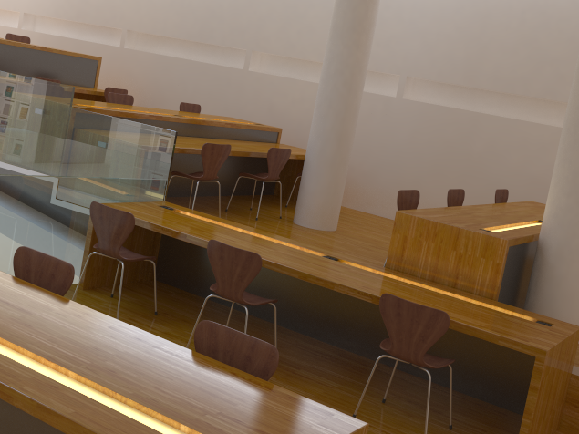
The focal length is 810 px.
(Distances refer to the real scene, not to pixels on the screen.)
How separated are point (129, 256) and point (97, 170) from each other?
1495 mm

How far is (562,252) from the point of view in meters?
5.10

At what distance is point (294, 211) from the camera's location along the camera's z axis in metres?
8.47

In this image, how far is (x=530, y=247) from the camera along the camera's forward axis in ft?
17.6

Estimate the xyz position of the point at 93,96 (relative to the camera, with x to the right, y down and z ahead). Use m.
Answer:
(-2.56, -1.58, 10.59)

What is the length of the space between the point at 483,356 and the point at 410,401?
0.56 m

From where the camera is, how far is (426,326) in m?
4.06

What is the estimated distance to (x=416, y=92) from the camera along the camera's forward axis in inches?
365

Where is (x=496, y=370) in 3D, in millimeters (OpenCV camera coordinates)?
(1241, 918, 4870)

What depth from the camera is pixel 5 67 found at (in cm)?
941

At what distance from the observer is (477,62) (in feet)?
28.4

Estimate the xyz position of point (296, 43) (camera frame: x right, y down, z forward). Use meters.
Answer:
(0.09, -2.14, 9.86)

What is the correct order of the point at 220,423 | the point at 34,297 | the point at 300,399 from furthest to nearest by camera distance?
the point at 34,297 → the point at 300,399 → the point at 220,423

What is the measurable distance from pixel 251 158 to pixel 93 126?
2641 millimetres

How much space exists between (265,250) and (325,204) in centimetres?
255

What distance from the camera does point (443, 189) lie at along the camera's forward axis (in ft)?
29.2

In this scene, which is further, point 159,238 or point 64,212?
point 159,238

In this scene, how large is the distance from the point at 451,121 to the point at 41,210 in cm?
495

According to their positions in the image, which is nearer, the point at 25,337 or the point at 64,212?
the point at 25,337

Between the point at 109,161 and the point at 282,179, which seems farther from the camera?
the point at 282,179

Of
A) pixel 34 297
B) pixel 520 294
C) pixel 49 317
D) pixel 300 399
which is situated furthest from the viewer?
pixel 520 294

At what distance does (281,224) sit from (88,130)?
1982 millimetres

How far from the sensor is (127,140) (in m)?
6.41
